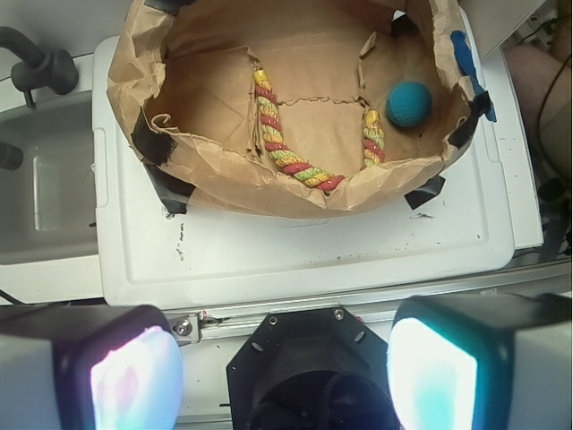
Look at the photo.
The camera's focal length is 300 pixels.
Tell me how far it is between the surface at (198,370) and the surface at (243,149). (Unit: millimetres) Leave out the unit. 218
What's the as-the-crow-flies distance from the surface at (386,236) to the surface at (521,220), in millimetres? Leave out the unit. 147
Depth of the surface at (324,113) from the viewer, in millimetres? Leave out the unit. 290
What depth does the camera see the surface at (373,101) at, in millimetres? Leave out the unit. 288
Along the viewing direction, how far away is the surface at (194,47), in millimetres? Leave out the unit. 296
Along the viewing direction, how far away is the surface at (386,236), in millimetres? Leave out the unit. 283
